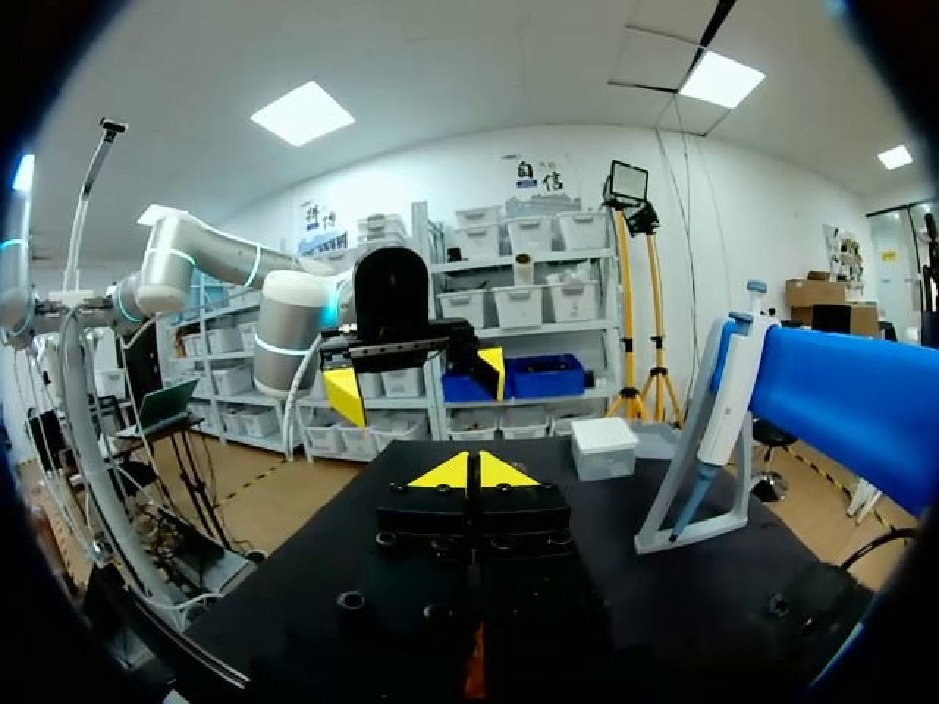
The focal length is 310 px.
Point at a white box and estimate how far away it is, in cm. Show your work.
Location: (517, 301)
Edge pixels: (497, 307), (541, 305)
Span in pixels = sqrt((541 - 497)^2 + (307 - 305)^2) = 44 px
Real span: about 24.7 cm
Distance = focal length * real span / span in pixels = 310 * 24.7 / 44 = 174.0 cm
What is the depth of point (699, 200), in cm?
195.4
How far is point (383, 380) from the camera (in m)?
2.059
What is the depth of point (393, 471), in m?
0.568
